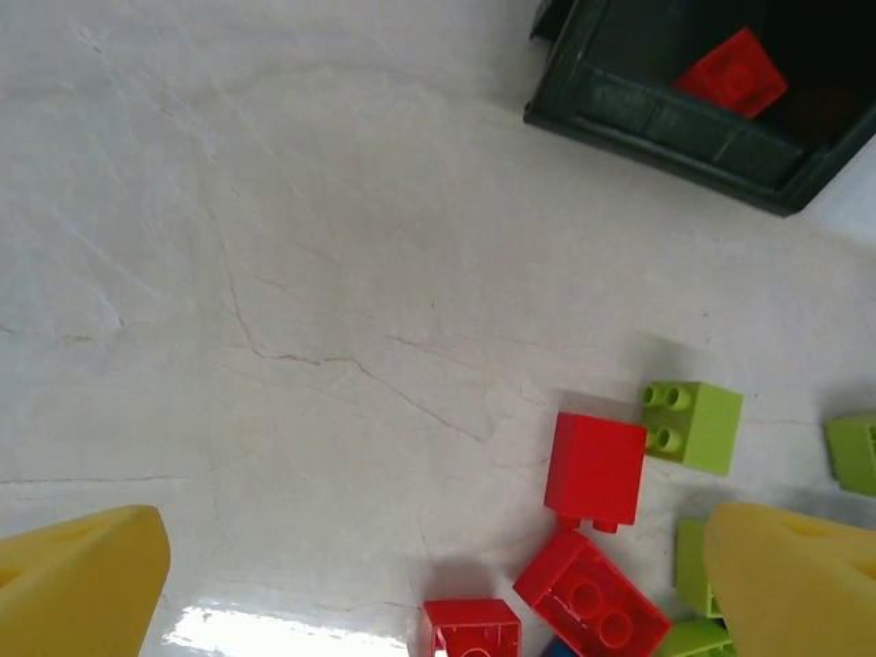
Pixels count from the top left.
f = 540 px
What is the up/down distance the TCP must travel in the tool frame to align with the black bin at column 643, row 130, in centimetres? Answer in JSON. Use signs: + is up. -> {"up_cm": 5.2}
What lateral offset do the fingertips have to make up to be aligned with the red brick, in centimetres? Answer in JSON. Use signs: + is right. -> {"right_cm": 12.6}
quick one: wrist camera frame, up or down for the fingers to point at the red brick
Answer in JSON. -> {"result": "up"}
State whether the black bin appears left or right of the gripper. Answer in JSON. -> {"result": "right"}
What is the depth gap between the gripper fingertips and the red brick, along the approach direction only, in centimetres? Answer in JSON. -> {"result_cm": 17.7}
